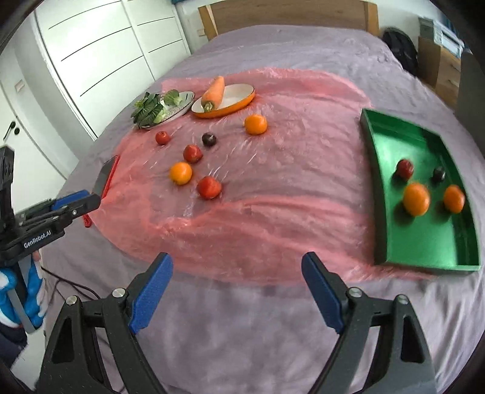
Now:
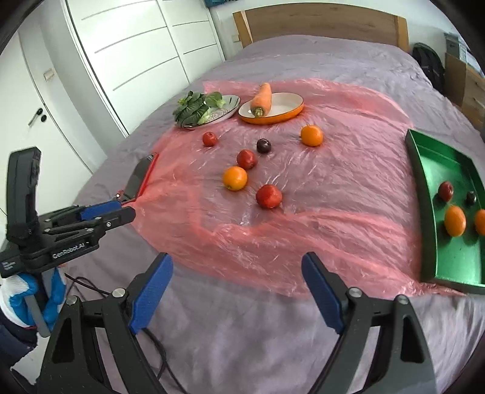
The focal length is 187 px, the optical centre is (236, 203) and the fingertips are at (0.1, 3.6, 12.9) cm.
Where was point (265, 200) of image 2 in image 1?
[204, 192]
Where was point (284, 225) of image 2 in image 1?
[220, 214]
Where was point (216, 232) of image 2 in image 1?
[161, 225]
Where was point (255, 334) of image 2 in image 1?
[198, 319]
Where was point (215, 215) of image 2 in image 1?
[161, 210]
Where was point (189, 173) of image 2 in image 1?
[142, 173]
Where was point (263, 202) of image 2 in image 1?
[202, 194]
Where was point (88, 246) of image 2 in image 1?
[54, 233]
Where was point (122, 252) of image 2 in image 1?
[90, 252]
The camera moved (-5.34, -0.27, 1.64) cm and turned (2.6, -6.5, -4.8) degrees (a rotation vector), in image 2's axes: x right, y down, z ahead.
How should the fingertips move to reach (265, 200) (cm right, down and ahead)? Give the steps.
In image 1: (204, 192)
Lens distortion: small
Corrected for the turn = (204, 192) rotated by (-2.6, 6.5, 4.8) degrees = (226, 199)
Disparity in x = 226 - 265 = -39 px
Pixels from centre = 226 - 236 = -10 px
Depth = (focal length × move right - pixels from centre × move ahead) / disparity = (187 × (-5.34) - (-10) × 1.64) / (-39) = (-998.58 - (-16.4)) / (-39) = -982.18 / (-39) = 25.2 cm
Right of the camera = (x - centre x) × depth / focal length = (265 - 236) × 25.2 / 187 = 3.9 cm
Down from the camera = (y - centre y) × depth / focal length = (200 - 203) × 25.2 / 187 = -0.4 cm
Offset = (right, down, depth) - fingertips = (3.9, -0.4, 25.2) - (0.1, 3.6, 12.9) = (3.8, -4.0, 12.3) cm
Between the fingers? no
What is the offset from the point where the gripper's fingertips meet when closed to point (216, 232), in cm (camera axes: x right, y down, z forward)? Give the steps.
In image 1: (161, 225)
Lens distortion: too large to triangulate
Estimated depth ≈ 23.6 cm
Right of the camera = (x - centre x) × depth / focal length = (216 - 236) × 23.6 / 187 = -2.5 cm
Down from the camera = (y - centre y) × depth / focal length = (232 - 203) × 23.6 / 187 = 3.7 cm
Offset = (right, down, depth) - fingertips = (-2.5, 3.7, 23.6) - (0.1, 3.6, 12.9) = (-2.6, 0.1, 10.7) cm
Between the fingers? no
